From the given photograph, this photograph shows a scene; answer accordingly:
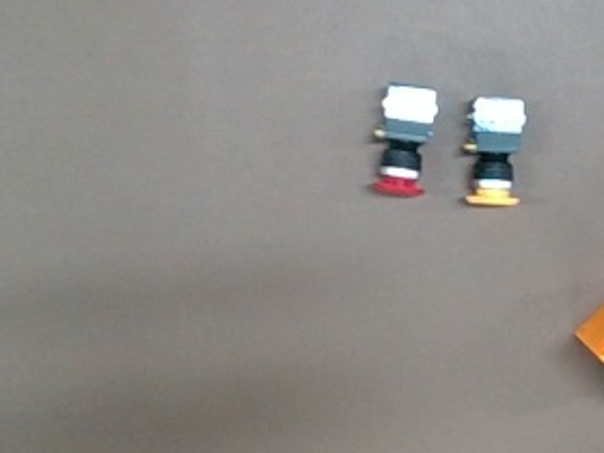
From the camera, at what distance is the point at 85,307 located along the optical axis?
0.647 meters

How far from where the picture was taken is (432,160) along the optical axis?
2.016 feet

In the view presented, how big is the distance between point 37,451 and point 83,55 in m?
0.300

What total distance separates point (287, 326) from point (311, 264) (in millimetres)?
51

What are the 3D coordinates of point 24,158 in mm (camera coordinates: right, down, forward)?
(-197, -48, 636)

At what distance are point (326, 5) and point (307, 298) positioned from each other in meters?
0.215

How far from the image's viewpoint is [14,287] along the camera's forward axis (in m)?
0.649

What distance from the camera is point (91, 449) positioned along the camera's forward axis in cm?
66.1

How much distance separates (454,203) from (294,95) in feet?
0.464

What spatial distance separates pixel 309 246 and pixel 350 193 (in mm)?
51

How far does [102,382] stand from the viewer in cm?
65.3

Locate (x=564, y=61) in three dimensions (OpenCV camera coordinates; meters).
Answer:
(0.193, -0.122, 0.598)

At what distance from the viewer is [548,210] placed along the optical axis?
2.010ft

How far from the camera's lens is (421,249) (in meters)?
0.624

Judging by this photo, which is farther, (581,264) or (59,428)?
(59,428)

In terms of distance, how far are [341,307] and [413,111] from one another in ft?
0.518

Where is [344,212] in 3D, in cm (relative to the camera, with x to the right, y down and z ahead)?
(3.3, -1.0, 62.5)

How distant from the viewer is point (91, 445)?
2.166 feet

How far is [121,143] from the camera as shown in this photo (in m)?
0.630
